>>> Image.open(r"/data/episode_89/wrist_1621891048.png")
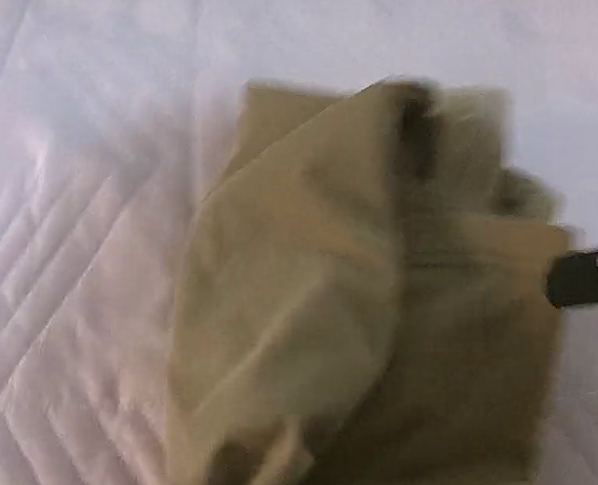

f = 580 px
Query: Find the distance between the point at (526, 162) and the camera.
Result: The distance between the lens and the point at (526, 162) is 32.2 cm.
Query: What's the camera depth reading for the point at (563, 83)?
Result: By my estimate, the point at (563, 83) is 37.1 cm from the camera.
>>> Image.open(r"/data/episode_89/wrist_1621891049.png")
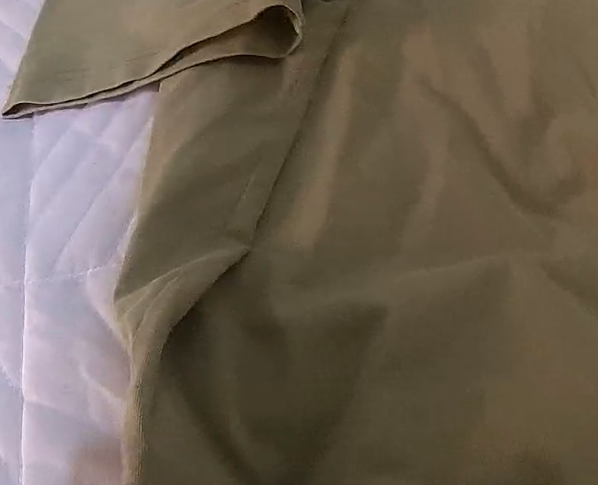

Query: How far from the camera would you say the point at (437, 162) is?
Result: The camera is separated from the point at (437, 162) by 17.6 cm.
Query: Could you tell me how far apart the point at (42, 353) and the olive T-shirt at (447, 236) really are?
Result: Going straight from the point at (42, 353) to the olive T-shirt at (447, 236) covers 13.9 cm.
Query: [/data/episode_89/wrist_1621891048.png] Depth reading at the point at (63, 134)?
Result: In camera coordinates, the point at (63, 134) has a depth of 30.4 cm.
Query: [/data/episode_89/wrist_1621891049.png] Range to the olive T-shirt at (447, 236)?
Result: The photo places the olive T-shirt at (447, 236) at a depth of 16.4 cm.
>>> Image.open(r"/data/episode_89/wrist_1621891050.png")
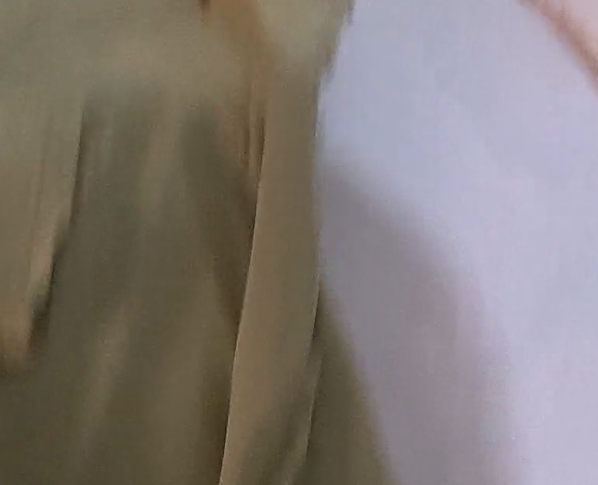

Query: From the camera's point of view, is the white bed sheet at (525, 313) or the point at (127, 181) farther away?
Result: From the camera's viewpoint, the farther of the point at (127, 181) and the white bed sheet at (525, 313) is the white bed sheet at (525, 313).
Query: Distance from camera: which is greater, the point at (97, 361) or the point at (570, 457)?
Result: Of the point at (97, 361) and the point at (570, 457), the one farther from the camera is the point at (570, 457).
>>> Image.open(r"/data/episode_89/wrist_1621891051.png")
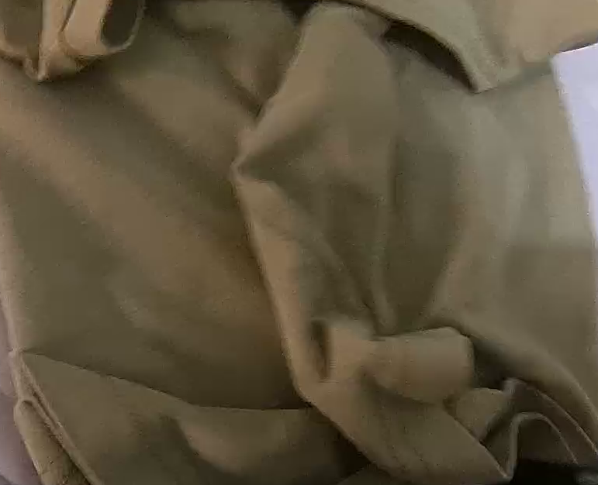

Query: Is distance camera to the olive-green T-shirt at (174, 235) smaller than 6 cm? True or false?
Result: false
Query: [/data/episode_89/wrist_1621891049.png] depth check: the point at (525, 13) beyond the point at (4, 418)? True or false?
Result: true
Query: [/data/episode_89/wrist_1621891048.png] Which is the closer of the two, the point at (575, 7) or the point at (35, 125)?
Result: Of the point at (35, 125) and the point at (575, 7), the one nearer the lens is the point at (35, 125).
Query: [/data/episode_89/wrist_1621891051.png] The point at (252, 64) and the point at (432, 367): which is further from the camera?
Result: Given the point at (252, 64) and the point at (432, 367), the farther one from the lens is the point at (252, 64).
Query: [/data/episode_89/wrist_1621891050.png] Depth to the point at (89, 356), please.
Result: The point at (89, 356) lies at roughly 20.1 cm from the camera.
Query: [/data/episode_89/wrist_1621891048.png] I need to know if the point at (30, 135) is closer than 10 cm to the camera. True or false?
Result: false
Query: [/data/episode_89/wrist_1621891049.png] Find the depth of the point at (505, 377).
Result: The camera sees the point at (505, 377) at a depth of 14.5 cm.
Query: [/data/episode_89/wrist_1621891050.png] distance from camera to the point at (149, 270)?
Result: The point at (149, 270) appears at a camera distance of 22.8 cm.
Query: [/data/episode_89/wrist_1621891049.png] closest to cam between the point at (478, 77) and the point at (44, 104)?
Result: The nearer to the camera, of the point at (478, 77) and the point at (44, 104), is the point at (478, 77).
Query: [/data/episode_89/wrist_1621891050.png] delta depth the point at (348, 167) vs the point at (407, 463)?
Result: The range offset of the point at (348, 167) beyond the point at (407, 463) is 8.5 cm.
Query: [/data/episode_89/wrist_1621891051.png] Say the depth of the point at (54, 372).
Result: The distance between the camera and the point at (54, 372) comes out to 12.0 cm.
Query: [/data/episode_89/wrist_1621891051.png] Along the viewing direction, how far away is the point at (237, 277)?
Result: The camera sees the point at (237, 277) at a depth of 14.6 cm.
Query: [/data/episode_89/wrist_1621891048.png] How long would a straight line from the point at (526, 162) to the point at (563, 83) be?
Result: The direct distance between the point at (526, 162) and the point at (563, 83) works out to 10.0 cm.
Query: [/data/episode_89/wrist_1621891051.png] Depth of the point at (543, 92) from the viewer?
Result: The range from the camera to the point at (543, 92) is 20.9 cm.
